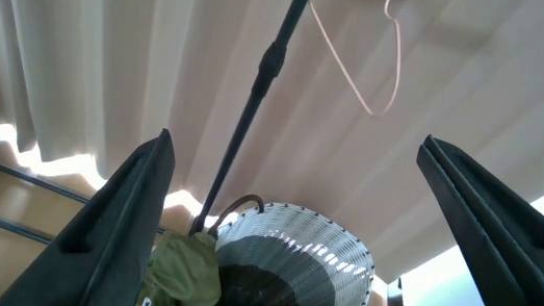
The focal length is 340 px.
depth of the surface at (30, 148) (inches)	41.3
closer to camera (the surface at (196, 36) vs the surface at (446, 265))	surface at (196, 36)
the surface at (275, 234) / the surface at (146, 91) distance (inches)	19.3
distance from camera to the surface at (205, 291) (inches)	22.7
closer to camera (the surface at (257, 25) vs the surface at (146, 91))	surface at (257, 25)
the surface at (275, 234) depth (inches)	33.8
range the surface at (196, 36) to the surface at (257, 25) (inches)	5.5
